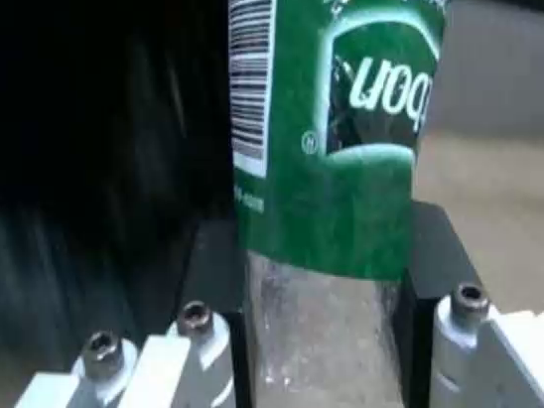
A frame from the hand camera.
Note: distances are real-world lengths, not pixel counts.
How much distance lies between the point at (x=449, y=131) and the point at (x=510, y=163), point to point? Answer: 118 millimeters
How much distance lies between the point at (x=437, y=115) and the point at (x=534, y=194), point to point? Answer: 191 millimeters
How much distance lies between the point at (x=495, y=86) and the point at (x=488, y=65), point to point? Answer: 47 millimeters
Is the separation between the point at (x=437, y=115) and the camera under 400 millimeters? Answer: No.
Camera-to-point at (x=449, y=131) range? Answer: About 873 millimeters.
